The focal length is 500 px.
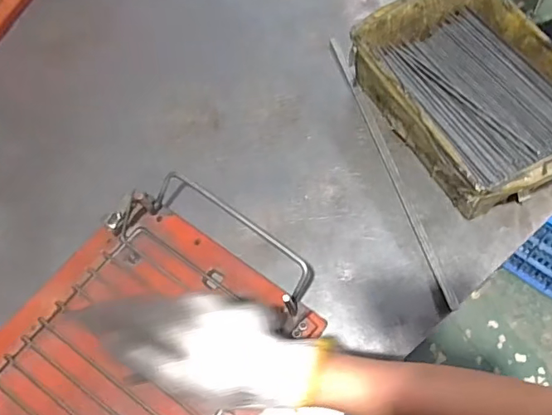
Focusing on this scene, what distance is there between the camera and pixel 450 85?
0.531 m

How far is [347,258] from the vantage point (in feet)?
1.654

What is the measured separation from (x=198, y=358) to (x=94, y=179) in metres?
0.306

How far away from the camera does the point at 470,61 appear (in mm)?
546

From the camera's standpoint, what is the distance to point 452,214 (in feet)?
1.671

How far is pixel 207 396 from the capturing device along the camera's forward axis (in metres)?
0.340

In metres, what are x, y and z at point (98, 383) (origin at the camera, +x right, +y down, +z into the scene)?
(-0.154, 0.158, 0.472)

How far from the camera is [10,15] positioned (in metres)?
0.708

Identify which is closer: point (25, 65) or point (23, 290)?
point (23, 290)

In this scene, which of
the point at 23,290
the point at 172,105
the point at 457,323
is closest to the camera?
the point at 23,290

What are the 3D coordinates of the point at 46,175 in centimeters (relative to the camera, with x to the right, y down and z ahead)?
(-24.0, -3.3, 59.0)

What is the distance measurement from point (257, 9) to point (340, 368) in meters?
0.497

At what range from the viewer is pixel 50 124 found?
61.9cm

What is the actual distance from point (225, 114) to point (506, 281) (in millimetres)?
879

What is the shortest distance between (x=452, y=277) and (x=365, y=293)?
89 mm

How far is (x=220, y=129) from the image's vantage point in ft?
1.962

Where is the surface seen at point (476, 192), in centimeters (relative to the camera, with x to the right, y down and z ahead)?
(18.5, -1.4, 44.0)

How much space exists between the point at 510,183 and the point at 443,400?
0.216 meters

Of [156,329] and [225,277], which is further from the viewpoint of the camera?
[225,277]

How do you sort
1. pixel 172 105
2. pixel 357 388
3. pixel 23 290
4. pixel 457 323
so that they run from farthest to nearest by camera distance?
pixel 457 323 → pixel 172 105 → pixel 23 290 → pixel 357 388

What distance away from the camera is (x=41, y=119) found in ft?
2.047

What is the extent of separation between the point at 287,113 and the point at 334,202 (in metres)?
0.130

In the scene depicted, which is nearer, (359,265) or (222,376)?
(222,376)
